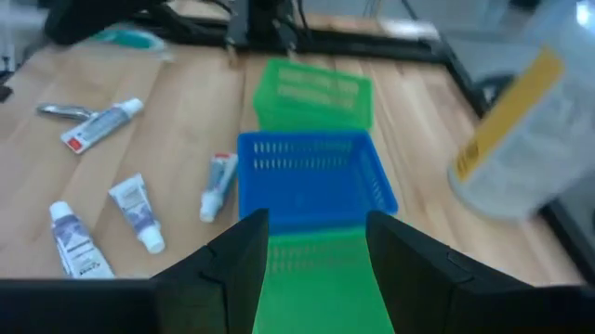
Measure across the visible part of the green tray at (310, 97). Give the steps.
Physical size ≈ 16.1 cm
Opposite edges: (255, 95), (372, 95)
Apparent size = 372 - 255 = 117 px
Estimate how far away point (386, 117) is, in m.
0.48
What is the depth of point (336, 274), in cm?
30.1
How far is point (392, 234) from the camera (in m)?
0.08
